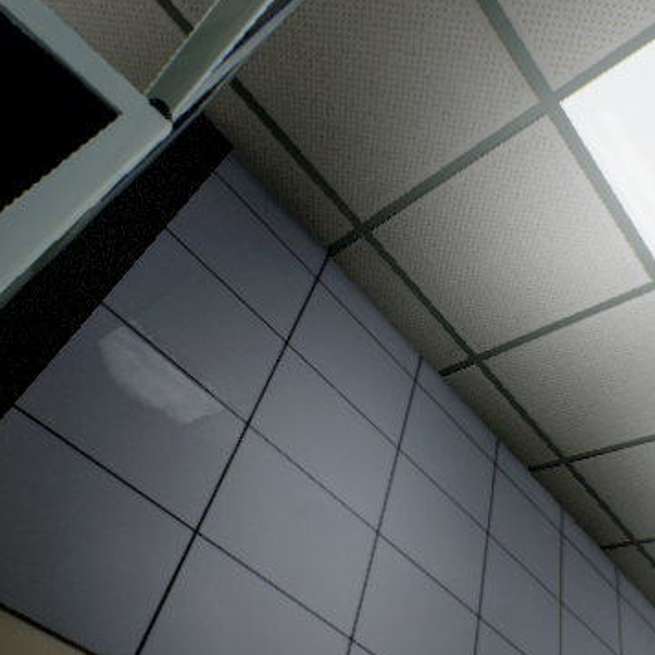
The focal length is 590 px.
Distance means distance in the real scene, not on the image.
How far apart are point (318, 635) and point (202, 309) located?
52.9 inches

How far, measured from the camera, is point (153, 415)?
202cm

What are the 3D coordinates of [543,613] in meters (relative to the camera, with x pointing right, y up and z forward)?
(1.27, -1.69, 3.28)

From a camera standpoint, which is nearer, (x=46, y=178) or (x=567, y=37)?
(x=46, y=178)

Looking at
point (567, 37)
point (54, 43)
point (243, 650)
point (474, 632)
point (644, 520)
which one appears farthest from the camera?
point (644, 520)

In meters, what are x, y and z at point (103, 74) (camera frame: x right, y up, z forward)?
(-0.48, 0.53, 1.32)

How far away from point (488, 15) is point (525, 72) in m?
0.25

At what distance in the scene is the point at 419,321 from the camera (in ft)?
10.7

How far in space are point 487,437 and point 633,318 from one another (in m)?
1.15

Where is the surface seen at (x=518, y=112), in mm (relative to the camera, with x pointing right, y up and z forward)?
(763, 840, 2441)

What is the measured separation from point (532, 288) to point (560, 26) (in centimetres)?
115

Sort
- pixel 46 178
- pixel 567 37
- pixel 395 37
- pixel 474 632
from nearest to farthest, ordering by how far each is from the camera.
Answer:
pixel 46 178, pixel 567 37, pixel 395 37, pixel 474 632

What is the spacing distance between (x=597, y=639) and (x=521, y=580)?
920mm

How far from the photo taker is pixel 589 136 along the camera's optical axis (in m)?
2.42

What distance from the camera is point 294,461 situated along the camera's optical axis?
239 centimetres

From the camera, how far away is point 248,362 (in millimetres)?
2433

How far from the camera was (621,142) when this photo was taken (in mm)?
2399

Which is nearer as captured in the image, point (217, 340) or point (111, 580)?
point (111, 580)

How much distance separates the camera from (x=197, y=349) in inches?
89.4

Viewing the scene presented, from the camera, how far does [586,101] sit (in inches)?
92.4

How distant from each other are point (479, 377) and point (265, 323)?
1.44 m

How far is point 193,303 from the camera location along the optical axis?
2.35 metres

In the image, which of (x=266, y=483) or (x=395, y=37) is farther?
(x=395, y=37)
